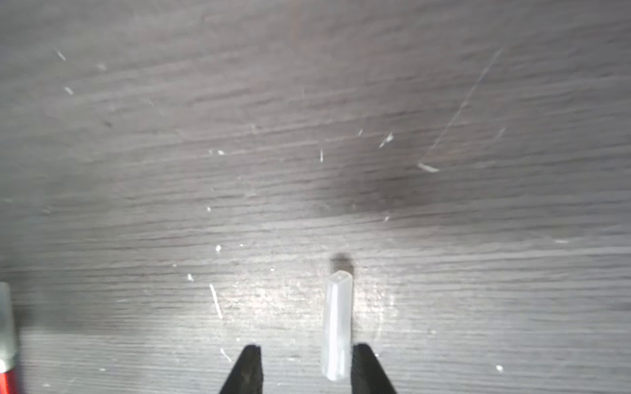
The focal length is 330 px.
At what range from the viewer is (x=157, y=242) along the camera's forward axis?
161 millimetres

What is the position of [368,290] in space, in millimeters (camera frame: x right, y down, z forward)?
(22, 36, 142)

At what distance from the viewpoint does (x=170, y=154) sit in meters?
0.147

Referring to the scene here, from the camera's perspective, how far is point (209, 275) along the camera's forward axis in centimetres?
15.9

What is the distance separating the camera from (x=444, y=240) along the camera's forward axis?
0.130 metres

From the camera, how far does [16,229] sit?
181 mm

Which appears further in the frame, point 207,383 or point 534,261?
point 207,383

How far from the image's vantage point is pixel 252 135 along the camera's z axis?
0.136 meters

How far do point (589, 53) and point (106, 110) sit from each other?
0.617 feet

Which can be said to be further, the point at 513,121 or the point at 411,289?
the point at 411,289

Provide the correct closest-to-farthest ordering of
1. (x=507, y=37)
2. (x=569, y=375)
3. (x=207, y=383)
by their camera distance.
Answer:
1. (x=507, y=37)
2. (x=569, y=375)
3. (x=207, y=383)

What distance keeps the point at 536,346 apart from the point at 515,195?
5.7cm

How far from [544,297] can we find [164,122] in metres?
0.165

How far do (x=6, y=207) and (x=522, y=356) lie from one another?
25.6 centimetres

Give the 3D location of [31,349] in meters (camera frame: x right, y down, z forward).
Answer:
(-0.170, 0.084, 0.204)

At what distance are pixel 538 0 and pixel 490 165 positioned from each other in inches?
2.04

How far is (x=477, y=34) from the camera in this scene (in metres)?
0.109

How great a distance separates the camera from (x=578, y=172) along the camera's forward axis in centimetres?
11.3

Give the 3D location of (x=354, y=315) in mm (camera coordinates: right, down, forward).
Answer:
(16, 47, 147)

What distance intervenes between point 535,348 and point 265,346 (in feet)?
0.371

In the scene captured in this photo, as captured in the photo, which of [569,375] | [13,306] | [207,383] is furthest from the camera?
[13,306]

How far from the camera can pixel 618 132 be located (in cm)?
10.8

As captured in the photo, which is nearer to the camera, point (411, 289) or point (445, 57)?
point (445, 57)
